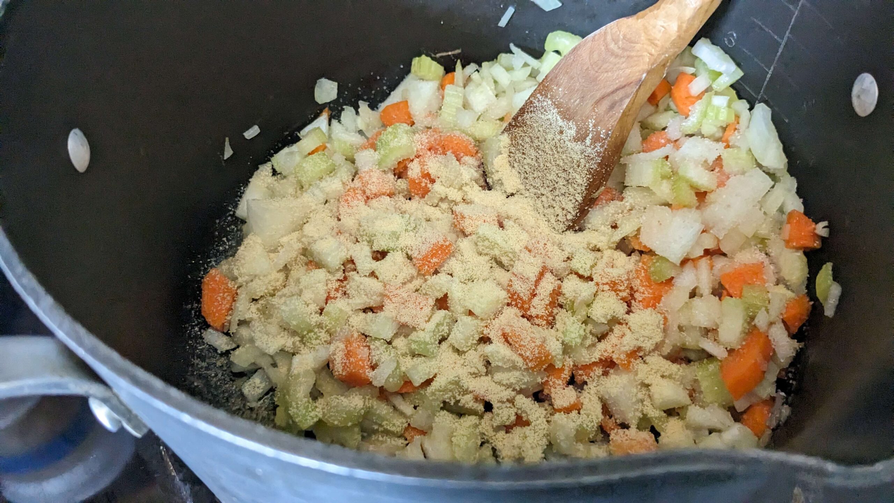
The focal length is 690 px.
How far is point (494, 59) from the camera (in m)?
0.268
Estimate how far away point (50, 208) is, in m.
0.170
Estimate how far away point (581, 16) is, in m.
0.250
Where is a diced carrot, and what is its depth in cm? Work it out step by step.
Location: (746, 363)
Endpoints: (730, 394), (763, 333)
Apparent span = √((763 - 730)² + (394 - 333)²) = 69 px
Actual span ≈ 2.0 cm
Depth = focal length × actual span / apparent span = 690 × 2.0 / 69 = 20.0 cm
